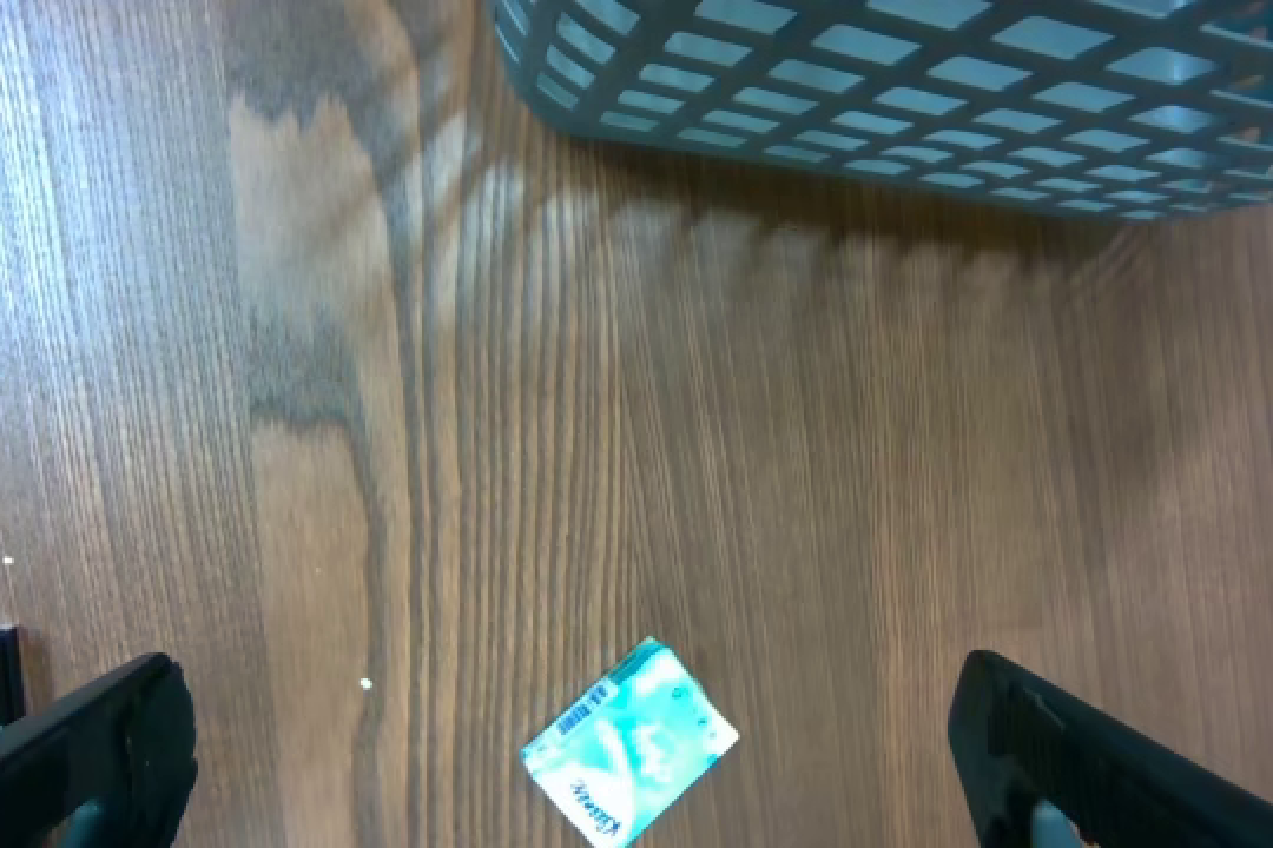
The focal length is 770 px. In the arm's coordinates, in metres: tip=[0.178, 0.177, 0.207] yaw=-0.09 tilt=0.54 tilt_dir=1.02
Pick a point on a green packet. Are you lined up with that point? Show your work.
Green packet: pixel (642, 738)
Where the gripper would land: (427, 519)
Gap right in the picture ≈ 0.085 m
Gap up in the picture ≈ -0.087 m
Picture right, in the arm's axes = (cos(yaw), sin(yaw)) = (cos(-0.09), sin(-0.09)) = (0.996, -0.090)
Picture up, in the arm's axes = (-sin(yaw), cos(yaw)) = (0.090, 0.996)
Move = gap right × picture right + gap up × picture up = 0.085 × (0.996, -0.090) + (-0.087) × (0.090, 0.996) = (0.077, -0.094) m
Goal = tip + move = (0.178, 0.177) + (0.077, -0.094) = (0.255, 0.083) m
Length of the move = √(0.077² + (-0.094)²) = 0.122 m
Lined up (within 0.02 m)? 0.122 ≥ 0.02, so no
